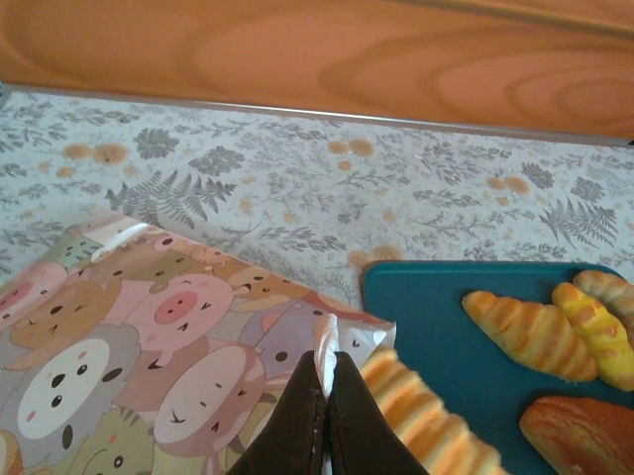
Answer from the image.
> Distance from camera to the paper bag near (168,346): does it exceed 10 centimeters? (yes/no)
Yes.
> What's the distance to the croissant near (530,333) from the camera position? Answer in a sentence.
The range from the camera to the croissant near (530,333) is 40.3 centimeters.
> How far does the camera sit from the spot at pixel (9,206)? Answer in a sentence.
Looking through the camera, the spot at pixel (9,206) is about 43.0 centimeters away.
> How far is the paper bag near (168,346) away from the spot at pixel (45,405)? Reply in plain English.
Straight-line distance, the paper bag near (168,346) to the spot at pixel (45,405): 7.0 centimeters.
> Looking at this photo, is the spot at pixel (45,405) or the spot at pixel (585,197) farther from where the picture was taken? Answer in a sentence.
Of the spot at pixel (45,405) and the spot at pixel (585,197), the more remote from the camera is the spot at pixel (585,197).
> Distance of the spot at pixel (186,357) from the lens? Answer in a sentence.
The spot at pixel (186,357) appears at a camera distance of 19.6 centimeters.
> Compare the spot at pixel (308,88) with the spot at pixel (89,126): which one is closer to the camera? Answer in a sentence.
When the spot at pixel (308,88) and the spot at pixel (89,126) are compared by distance to the camera, the closer is the spot at pixel (89,126).
